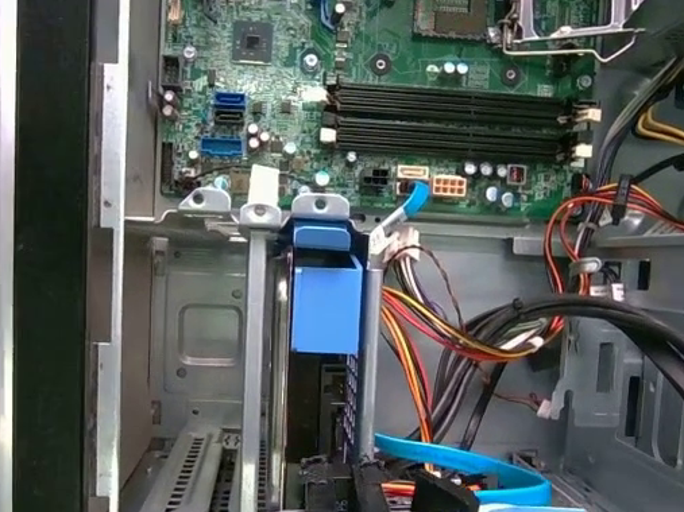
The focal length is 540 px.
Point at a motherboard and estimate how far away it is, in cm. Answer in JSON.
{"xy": [359, 77], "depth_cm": 29.7}
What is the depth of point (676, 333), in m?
0.218
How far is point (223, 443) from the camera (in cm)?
29.3
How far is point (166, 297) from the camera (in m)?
0.313
